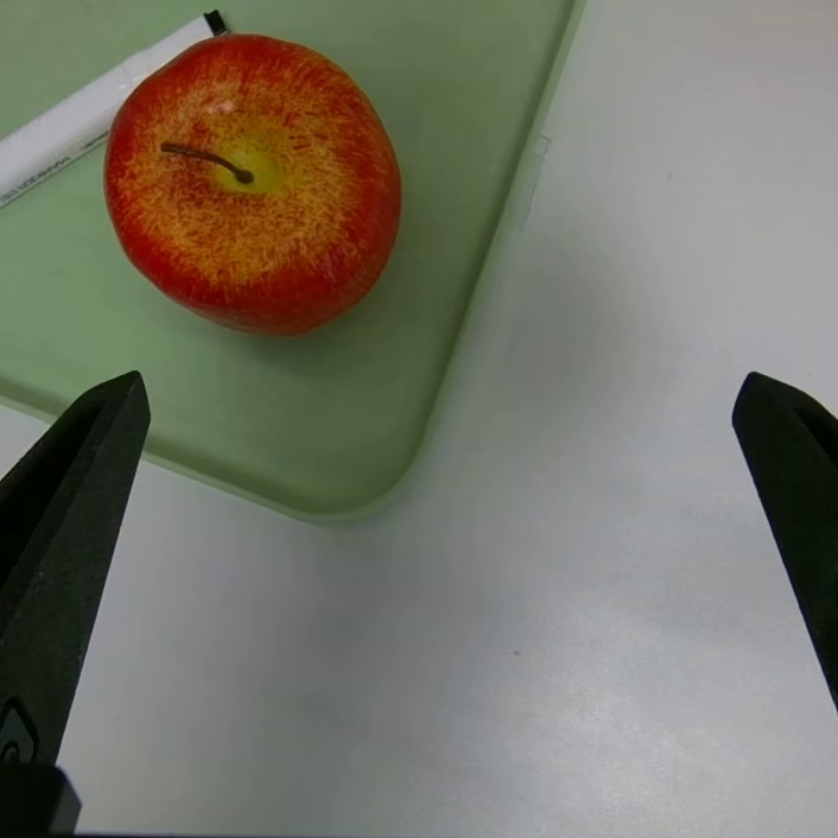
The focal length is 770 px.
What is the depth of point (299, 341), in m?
0.26
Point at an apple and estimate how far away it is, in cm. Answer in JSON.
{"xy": [252, 179], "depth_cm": 19.5}
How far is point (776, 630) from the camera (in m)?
0.23
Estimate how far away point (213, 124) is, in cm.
19.0
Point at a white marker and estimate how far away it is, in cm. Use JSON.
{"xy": [62, 134], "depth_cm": 25.7}
